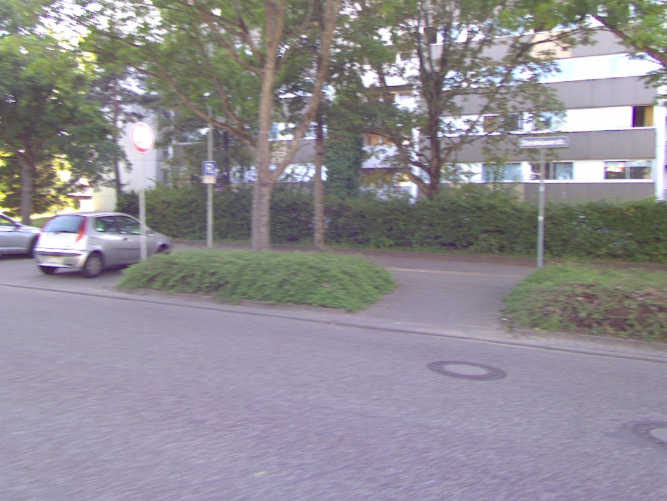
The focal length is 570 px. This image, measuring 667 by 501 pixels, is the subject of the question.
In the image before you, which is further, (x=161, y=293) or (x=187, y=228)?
(x=187, y=228)

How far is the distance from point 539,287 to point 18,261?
12.9 meters

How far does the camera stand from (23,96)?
18981mm

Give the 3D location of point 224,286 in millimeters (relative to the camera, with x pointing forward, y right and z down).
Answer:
(10191, -1990, 625)

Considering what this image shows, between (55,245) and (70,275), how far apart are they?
765 mm

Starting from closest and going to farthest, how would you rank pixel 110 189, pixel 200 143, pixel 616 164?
pixel 200 143
pixel 616 164
pixel 110 189

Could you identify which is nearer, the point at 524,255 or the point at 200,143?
the point at 524,255

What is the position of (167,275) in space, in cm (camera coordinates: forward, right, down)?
(1058, -317, 47)

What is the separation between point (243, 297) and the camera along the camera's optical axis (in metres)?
9.82

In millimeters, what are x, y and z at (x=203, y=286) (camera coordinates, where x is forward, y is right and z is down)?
(10284, -2399, 644)

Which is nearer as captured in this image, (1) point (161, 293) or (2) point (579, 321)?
(2) point (579, 321)

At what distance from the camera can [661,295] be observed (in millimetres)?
8099

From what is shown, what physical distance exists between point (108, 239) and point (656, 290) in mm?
10491

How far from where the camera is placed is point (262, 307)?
366 inches

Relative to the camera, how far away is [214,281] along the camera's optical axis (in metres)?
10.3

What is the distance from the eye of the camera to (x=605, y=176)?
3481 cm

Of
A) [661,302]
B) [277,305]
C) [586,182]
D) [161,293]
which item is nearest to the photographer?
[661,302]

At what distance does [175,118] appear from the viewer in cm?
2117

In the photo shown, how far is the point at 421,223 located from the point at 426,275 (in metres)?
5.61

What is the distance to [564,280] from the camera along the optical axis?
8.80 m

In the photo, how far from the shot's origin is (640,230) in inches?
672

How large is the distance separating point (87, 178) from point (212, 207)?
20.3 metres

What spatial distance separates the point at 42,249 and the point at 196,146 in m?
12.4
